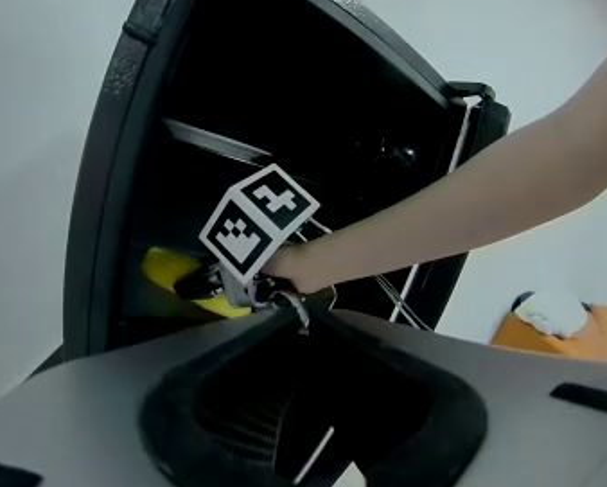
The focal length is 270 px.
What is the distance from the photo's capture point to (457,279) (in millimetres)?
339

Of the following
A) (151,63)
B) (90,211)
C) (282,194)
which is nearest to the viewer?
(151,63)

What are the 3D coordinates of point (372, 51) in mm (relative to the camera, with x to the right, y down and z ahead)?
(66, -175, 204)

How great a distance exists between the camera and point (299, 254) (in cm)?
24.3

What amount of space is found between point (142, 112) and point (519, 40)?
145.8 centimetres

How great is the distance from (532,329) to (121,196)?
164.7cm

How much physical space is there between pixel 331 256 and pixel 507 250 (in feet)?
4.215

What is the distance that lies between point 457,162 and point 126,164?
1.149ft

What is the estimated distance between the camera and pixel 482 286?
3.802ft

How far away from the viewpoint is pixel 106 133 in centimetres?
13.6

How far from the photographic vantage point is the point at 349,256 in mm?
219

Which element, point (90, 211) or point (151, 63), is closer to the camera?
point (151, 63)

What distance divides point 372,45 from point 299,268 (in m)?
0.216

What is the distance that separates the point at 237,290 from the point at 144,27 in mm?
224

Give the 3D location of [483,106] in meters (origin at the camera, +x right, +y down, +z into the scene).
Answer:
(0.229, -0.159, 0.271)

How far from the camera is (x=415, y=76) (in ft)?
0.794

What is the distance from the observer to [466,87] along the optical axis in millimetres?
275

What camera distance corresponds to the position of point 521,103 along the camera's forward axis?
2.873 feet

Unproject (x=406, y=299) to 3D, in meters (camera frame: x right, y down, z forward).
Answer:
(0.138, 0.079, 0.363)

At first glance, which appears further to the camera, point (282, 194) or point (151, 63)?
point (282, 194)

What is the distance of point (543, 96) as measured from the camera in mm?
888

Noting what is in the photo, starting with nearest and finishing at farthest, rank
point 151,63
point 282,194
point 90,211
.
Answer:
point 151,63 → point 90,211 → point 282,194
